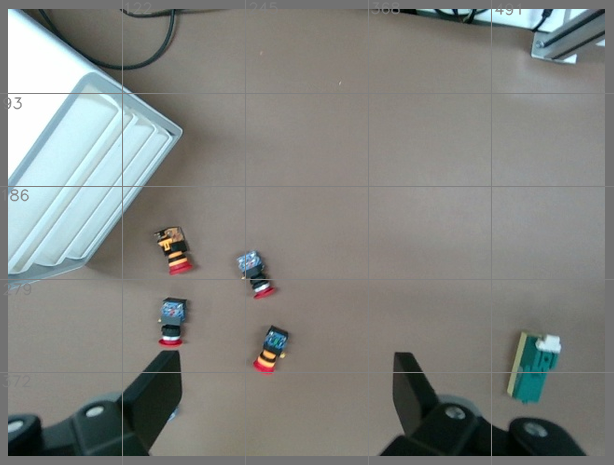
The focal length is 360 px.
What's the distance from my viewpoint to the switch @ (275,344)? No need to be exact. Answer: 614 millimeters
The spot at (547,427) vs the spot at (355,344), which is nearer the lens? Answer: the spot at (547,427)
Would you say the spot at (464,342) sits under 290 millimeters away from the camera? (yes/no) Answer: no
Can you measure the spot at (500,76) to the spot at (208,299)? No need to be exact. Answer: 640 millimeters
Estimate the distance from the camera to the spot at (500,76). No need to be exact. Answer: 623 millimeters
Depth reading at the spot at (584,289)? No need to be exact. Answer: 674 millimeters
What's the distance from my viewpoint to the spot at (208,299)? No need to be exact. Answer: 628 millimeters
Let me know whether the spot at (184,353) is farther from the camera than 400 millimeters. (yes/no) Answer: yes
